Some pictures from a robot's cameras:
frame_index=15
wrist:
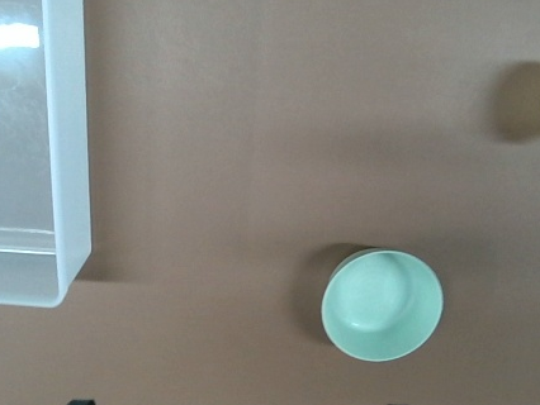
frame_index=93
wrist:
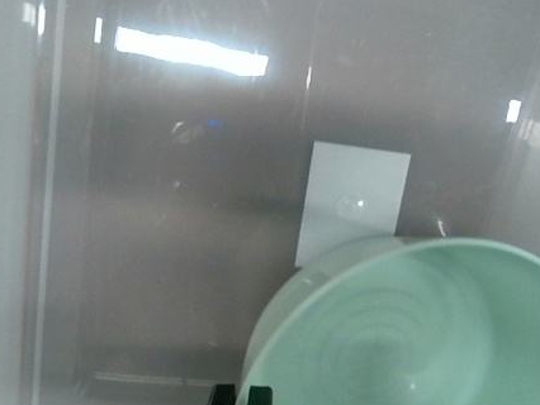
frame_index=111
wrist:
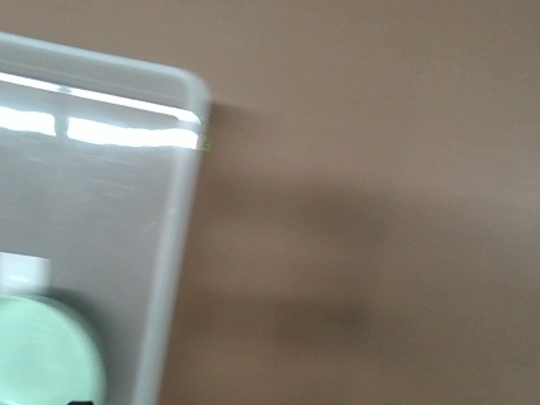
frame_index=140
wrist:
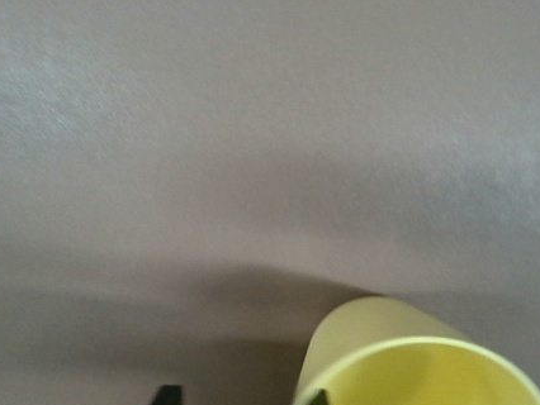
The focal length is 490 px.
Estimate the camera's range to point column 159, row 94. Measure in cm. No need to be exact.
about 19 centimeters
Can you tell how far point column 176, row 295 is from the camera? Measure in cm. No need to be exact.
about 20 centimeters
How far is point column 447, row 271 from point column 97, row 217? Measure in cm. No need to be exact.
about 15 centimeters
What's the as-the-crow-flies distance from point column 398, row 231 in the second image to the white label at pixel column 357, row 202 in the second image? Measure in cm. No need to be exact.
about 2 centimeters
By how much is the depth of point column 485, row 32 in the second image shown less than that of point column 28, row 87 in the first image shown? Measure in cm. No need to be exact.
30 centimeters
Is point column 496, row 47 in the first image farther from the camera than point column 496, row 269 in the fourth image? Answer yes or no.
yes
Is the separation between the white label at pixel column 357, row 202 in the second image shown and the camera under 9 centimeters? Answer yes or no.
no
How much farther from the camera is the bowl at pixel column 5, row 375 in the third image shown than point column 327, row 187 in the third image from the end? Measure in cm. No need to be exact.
19 centimeters
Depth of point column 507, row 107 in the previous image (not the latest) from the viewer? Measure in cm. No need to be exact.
about 38 centimeters
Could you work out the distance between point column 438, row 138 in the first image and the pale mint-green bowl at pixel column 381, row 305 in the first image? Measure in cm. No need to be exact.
about 18 centimeters
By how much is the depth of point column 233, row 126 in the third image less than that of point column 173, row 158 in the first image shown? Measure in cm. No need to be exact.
12 centimeters
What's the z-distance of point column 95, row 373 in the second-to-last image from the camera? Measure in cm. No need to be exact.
about 37 centimeters
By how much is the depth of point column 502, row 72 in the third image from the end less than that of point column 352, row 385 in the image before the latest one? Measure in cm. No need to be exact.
21 centimeters
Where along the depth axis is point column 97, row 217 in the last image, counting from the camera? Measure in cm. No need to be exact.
about 19 centimeters
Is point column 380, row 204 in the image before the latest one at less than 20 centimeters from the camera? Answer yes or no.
no
